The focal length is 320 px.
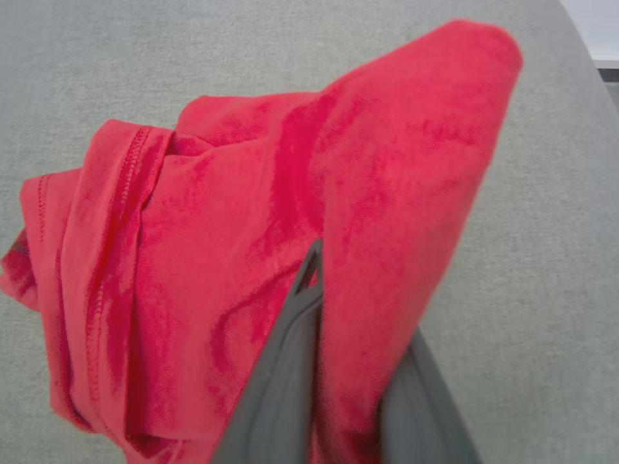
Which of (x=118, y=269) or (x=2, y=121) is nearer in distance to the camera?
(x=118, y=269)

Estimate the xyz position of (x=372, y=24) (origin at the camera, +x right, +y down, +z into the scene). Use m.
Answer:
(0.050, -0.168, 0.246)

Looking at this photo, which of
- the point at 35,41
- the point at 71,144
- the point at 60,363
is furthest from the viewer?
the point at 35,41

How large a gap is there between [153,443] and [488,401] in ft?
0.54

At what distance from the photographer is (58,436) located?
170mm

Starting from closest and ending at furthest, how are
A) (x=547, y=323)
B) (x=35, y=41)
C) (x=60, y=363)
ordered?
(x=60, y=363)
(x=547, y=323)
(x=35, y=41)

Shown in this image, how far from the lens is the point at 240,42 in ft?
0.80

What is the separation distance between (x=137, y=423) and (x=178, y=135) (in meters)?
0.13

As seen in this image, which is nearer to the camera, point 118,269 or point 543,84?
point 118,269

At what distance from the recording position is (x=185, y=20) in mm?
258

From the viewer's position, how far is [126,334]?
14.2 centimetres

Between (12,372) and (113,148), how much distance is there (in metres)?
0.14

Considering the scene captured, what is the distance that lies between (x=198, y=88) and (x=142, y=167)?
100 millimetres

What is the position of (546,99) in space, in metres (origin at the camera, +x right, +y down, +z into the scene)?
(0.179, -0.101, 0.219)

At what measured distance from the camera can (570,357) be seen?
6.45 inches

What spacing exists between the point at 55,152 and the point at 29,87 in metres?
0.07

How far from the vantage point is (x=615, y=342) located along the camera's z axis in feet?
0.54

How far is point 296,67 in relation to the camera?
23.1 centimetres

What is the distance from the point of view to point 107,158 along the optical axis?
0.16 m

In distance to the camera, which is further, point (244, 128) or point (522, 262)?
point (522, 262)

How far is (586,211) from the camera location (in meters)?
0.19

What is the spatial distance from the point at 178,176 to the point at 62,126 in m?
0.14

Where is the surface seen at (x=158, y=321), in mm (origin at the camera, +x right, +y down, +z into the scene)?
(-66, 40, 145)
